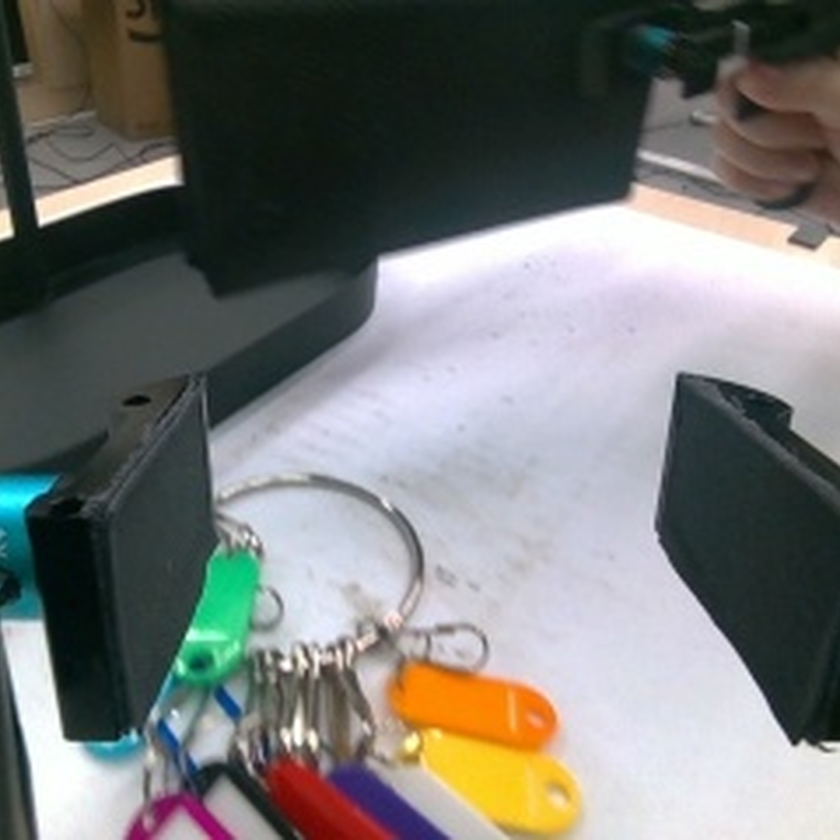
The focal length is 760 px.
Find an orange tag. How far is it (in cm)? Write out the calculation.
Pixel: (481, 708)
Endpoints: (390, 688), (554, 723)
Span in pixels = √((554 − 390)² + (723 − 688)²) = 168 px
Actual span ≈ 4.7 cm
Distance from the camera = focal length × actual span / span in pixels = 760 × 4.7 / 168 = 21.3 cm
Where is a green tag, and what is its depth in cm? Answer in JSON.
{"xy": [215, 645], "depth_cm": 21.1}
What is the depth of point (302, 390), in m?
0.338
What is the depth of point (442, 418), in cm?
32.7
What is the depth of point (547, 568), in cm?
26.2
